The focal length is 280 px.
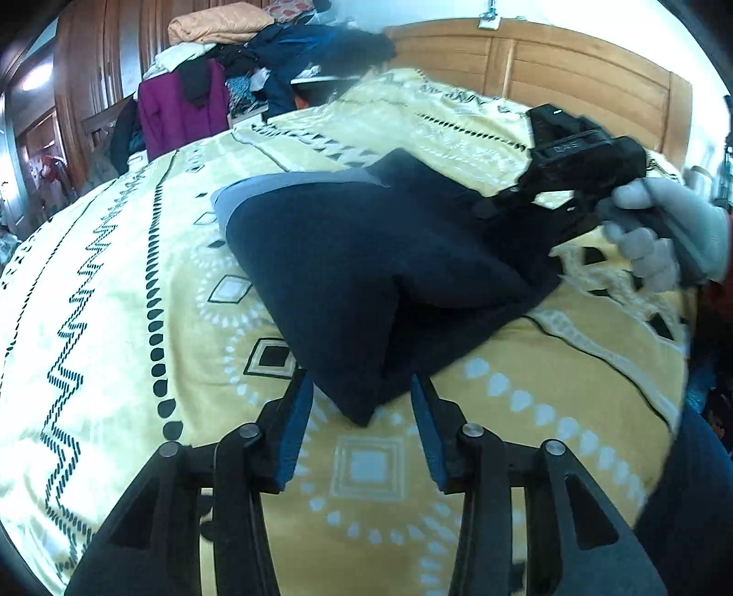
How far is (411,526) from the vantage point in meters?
0.11

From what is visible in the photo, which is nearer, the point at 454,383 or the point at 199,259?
the point at 454,383

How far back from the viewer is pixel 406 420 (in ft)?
0.50

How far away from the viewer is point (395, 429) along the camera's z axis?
14.9cm

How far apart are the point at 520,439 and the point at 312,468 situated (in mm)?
121

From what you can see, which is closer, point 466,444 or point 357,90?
point 466,444

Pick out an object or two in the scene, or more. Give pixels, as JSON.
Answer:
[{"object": "wooden headboard", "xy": [572, 68]}, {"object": "grey band", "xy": [241, 191]}, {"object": "yellow patterned bedspread", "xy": [114, 284]}]

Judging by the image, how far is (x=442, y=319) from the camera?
19.2cm

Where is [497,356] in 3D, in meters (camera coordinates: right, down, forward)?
(0.095, 0.033, 0.178)

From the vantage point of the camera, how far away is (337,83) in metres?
1.05

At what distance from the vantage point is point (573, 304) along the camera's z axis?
0.673 feet

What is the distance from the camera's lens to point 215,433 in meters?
0.15

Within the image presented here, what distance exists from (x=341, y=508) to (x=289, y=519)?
0.03 m

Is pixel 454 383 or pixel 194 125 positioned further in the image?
pixel 194 125

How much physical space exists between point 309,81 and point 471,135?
37.25 inches

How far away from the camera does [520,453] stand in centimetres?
6.8

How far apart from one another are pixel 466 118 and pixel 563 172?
1.951 feet

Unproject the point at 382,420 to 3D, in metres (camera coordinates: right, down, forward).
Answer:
(0.012, 0.064, 0.153)
